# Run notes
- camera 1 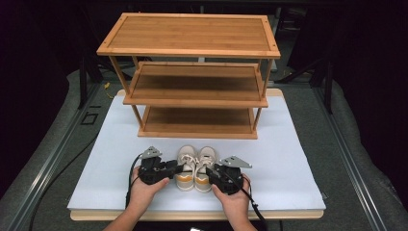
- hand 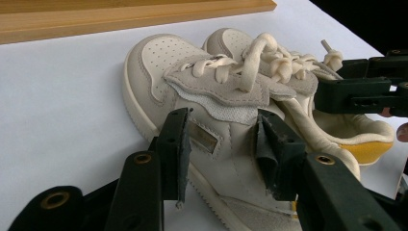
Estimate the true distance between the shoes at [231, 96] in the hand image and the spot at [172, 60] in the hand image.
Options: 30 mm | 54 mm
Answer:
54 mm
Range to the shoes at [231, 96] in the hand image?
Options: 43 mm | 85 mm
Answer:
85 mm
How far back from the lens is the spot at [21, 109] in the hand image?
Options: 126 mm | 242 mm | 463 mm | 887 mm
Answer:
126 mm
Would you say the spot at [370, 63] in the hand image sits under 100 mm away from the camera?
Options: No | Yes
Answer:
No
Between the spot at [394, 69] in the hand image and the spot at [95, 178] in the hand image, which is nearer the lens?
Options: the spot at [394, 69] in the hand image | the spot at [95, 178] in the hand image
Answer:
the spot at [95, 178] in the hand image
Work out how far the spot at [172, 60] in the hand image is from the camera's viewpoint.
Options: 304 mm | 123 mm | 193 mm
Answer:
123 mm
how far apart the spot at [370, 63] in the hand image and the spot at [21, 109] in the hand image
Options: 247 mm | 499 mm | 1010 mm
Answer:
247 mm
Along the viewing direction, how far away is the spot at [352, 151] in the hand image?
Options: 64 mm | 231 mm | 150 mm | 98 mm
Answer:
98 mm
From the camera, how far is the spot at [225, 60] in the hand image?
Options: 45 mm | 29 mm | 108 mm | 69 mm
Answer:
108 mm
